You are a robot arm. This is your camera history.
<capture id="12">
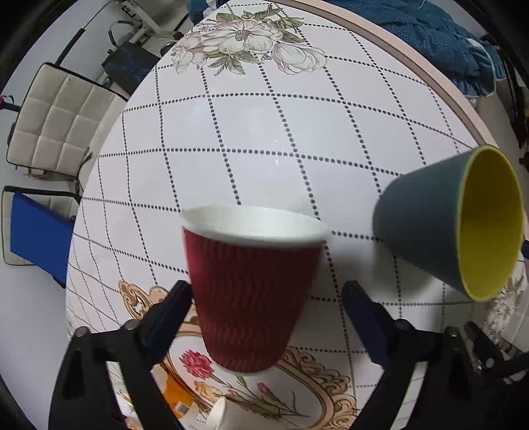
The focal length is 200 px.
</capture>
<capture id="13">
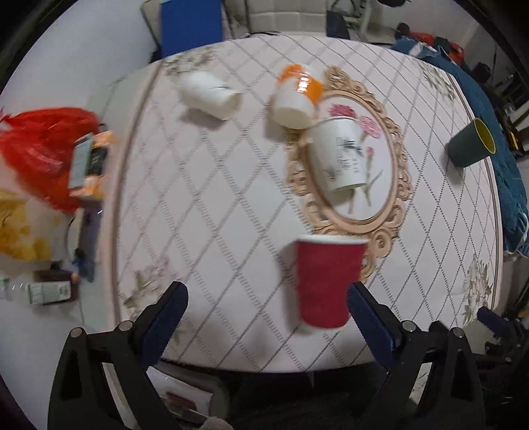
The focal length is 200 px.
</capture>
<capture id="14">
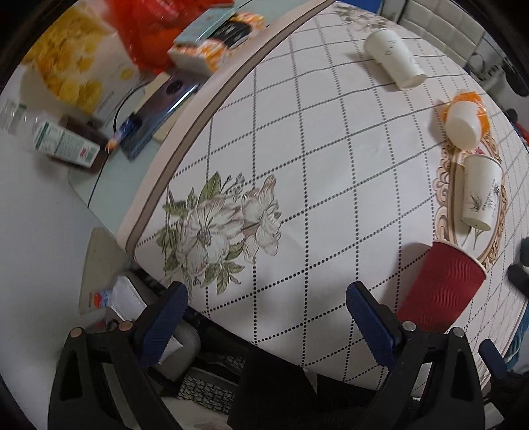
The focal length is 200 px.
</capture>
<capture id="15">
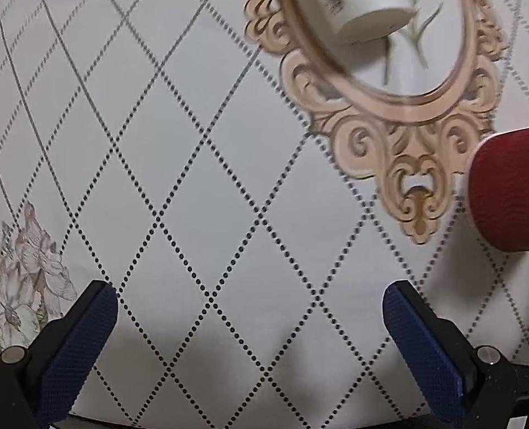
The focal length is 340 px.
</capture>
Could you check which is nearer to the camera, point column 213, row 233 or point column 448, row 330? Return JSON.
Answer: {"result": "point column 448, row 330"}
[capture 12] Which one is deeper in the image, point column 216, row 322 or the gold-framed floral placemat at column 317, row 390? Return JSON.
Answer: {"result": "gold-framed floral placemat at column 317, row 390"}
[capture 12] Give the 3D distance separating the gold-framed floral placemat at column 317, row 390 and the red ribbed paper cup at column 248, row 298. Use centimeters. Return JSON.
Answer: {"result_cm": 18.5}
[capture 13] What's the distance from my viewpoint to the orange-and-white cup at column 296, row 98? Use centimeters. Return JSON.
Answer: {"result_cm": 22.9}
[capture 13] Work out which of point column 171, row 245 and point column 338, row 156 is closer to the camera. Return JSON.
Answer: {"result": "point column 338, row 156"}
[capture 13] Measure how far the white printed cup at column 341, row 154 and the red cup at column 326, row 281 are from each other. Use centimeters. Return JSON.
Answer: {"result_cm": 14.7}
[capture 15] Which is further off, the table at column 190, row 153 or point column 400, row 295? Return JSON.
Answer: {"result": "table at column 190, row 153"}
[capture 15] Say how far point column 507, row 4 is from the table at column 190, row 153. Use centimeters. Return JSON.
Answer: {"result_cm": 29.7}
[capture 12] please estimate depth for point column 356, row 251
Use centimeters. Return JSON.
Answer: {"result_cm": 15.1}
